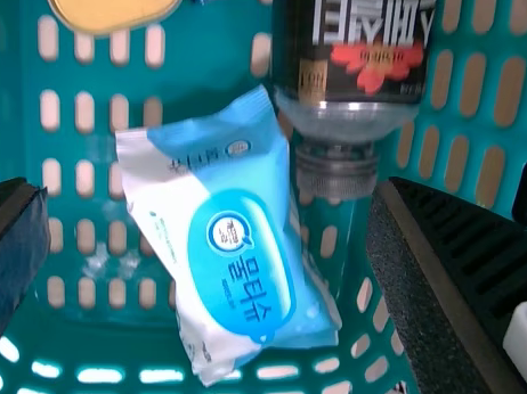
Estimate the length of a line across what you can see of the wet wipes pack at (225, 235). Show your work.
Real size ≈ 12.1 cm
Opposite edges: (189, 119), (261, 349)
Size in pixels = √((261 − 189)² + (349 − 119)²) = 241 px
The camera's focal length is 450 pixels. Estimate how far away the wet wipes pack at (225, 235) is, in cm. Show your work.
Distance = focal length × real size ÷ size in pixels = 450 × 12.1 ÷ 241 = 22.6 cm
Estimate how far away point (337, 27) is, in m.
0.17
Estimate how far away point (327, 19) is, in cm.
17.4
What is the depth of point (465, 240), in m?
0.09
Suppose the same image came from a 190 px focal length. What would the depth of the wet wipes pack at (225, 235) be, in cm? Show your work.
Distance = focal length × real size ÷ size in pixels = 190 × 12.1 ÷ 241 = 9.5 cm
